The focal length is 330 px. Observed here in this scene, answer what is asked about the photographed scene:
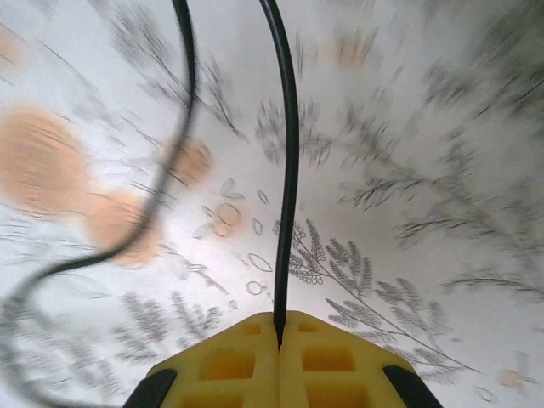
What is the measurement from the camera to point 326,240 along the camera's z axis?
12.9cm

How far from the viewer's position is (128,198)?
0.414 ft

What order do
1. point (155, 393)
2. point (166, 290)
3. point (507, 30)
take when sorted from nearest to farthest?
point (155, 393)
point (507, 30)
point (166, 290)

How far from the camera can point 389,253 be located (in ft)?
0.424

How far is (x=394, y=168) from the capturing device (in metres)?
0.121

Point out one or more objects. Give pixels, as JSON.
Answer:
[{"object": "thin black wire", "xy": [289, 171]}]

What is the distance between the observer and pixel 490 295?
133 millimetres

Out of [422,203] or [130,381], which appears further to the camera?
[130,381]

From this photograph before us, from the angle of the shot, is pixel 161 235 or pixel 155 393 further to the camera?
pixel 161 235

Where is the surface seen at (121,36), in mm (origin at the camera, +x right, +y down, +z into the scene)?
(-52, -57, 112)

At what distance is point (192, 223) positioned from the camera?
12.8 cm

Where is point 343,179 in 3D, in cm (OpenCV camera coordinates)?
(2.6, -0.9, 12.3)

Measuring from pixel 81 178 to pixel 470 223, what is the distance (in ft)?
0.488

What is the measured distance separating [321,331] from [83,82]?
0.114 m

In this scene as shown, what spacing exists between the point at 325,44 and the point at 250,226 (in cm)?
7.0

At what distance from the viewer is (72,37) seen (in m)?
0.113

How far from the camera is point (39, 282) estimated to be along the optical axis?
5.33 inches
